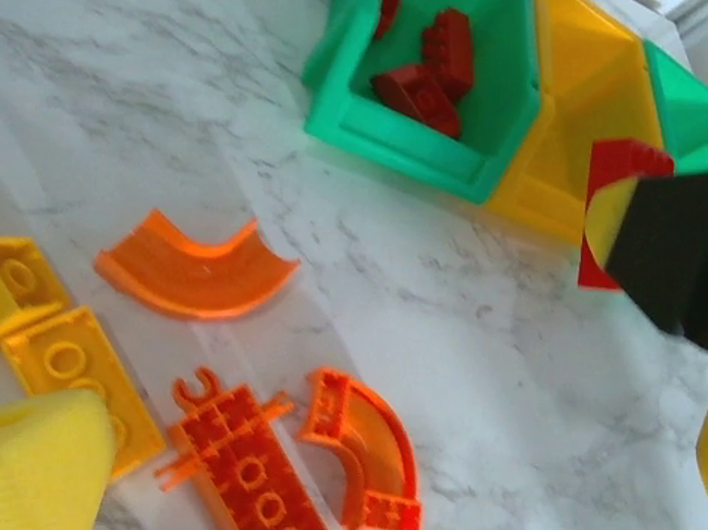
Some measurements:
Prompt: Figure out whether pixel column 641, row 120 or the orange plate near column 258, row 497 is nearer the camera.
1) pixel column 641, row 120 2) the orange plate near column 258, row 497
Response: 2) the orange plate near column 258, row 497

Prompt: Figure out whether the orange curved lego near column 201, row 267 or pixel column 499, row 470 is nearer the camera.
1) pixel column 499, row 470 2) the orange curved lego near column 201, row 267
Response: 2) the orange curved lego near column 201, row 267

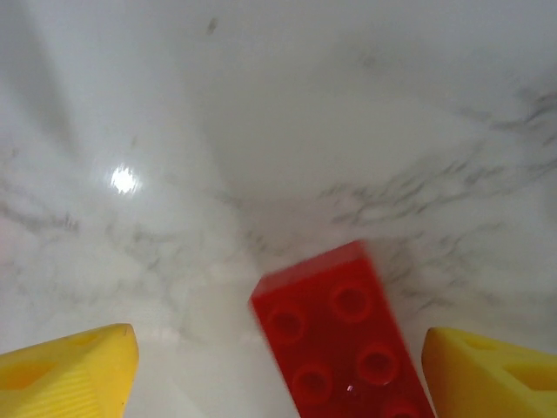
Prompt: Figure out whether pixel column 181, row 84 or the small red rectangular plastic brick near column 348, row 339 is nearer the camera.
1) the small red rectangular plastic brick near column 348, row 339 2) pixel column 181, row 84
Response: 1) the small red rectangular plastic brick near column 348, row 339

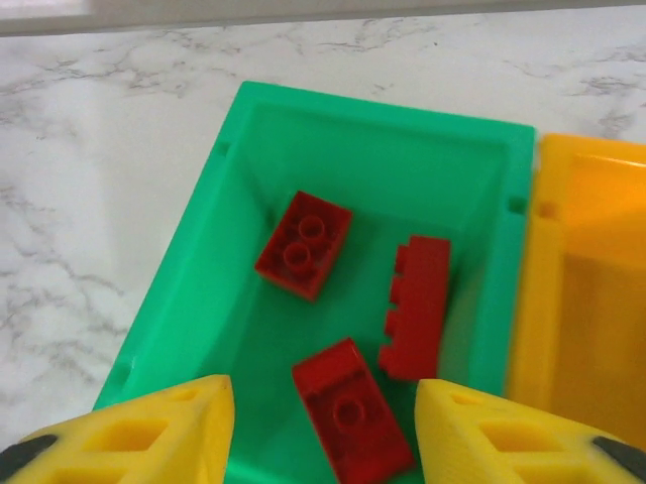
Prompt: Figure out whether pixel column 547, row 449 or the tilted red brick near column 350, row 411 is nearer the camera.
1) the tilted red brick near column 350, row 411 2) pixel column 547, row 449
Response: 2) pixel column 547, row 449

